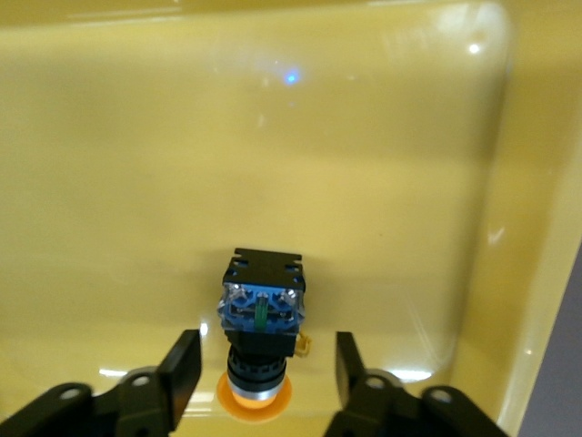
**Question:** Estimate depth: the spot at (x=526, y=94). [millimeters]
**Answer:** 130 millimetres

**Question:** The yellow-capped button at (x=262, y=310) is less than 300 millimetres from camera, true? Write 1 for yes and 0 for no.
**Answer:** 1

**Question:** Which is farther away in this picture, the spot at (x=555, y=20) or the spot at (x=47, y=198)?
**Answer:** The spot at (x=47, y=198)

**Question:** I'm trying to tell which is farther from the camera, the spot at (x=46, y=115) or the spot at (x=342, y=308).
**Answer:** The spot at (x=342, y=308)

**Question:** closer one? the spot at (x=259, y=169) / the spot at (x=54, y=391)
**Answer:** The spot at (x=54, y=391)

